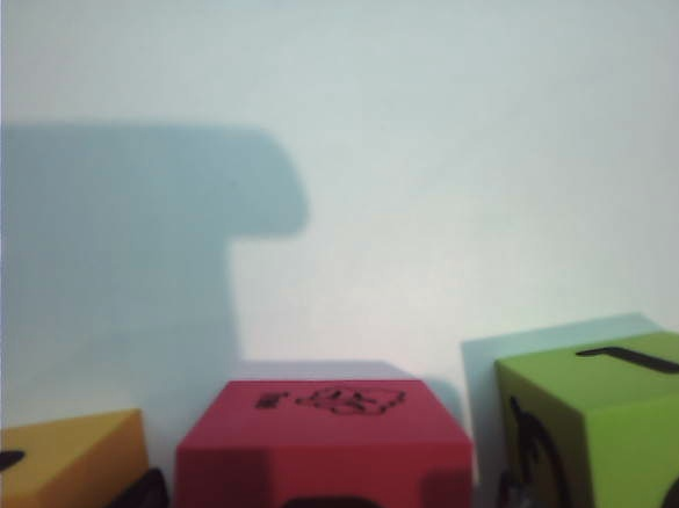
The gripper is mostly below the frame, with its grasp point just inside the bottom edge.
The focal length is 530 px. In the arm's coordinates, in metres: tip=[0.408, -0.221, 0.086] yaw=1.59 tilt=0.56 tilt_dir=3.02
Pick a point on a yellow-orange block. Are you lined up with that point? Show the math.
Yellow-orange block: at (81, 461)
Spot straight below the gripper: (329, 490)
Error right in the image ≈ -0.048 m
Error up in the image ≈ 0.002 m
Image right, in the arm's axes = (cos(yaw), sin(yaw)) = (cos(1.59), sin(1.59)) = (-0.019, 1.000)
Image up, in the arm's axes = (-sin(yaw), cos(yaw)) = (-1.000, -0.019)
Move = error right × image right + error up × image up = -0.048 × (-0.019, 1.000) + 0.002 × (-1.000, -0.019) = (-0.001, -0.048) m
Target = tip + move = (0.408, -0.221) + (-0.001, -0.048) = (0.407, -0.269) m
Length of the move = √((-0.001)² + (-0.048)²) = 0.048 m
Lined up (within 0.02 m)? 0.048 ≥ 0.02, so no
